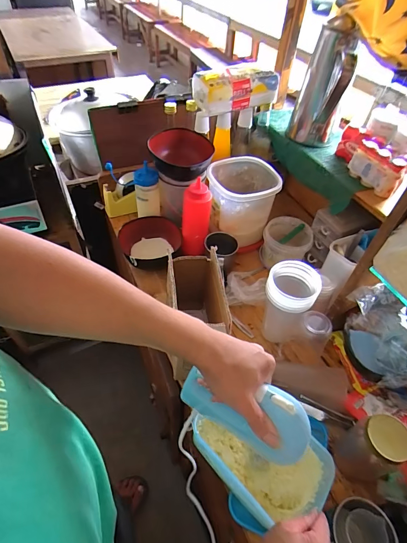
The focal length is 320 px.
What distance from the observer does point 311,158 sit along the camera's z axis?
0.80m

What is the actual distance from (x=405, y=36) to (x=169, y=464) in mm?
1437

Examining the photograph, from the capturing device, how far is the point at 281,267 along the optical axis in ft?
1.97

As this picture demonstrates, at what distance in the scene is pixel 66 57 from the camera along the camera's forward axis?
91.12 inches

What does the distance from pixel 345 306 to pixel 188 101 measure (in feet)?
2.08

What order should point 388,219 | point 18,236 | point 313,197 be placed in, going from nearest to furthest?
point 18,236, point 388,219, point 313,197

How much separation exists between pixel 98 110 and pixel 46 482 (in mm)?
822

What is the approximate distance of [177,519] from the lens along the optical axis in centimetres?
112.4

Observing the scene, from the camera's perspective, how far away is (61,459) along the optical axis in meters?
0.29

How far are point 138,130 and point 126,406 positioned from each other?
1089 mm

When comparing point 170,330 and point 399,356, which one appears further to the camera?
point 399,356

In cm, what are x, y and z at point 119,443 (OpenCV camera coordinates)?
(-33.9, 69.4, 128.7)

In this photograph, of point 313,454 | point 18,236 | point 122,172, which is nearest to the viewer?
point 18,236

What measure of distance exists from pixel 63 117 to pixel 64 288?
3.329 ft

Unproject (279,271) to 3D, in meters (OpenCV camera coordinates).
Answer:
(0.146, 0.000, 0.609)

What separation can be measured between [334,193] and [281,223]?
0.14 m

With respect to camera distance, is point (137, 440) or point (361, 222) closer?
point (361, 222)

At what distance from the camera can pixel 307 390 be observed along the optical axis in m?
0.58

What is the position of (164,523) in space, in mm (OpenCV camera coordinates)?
(-139, 889, 1124)

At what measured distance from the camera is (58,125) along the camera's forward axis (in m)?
1.12

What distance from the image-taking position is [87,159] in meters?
1.17

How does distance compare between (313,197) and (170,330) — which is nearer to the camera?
(170,330)

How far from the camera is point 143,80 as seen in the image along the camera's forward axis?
6.593 ft
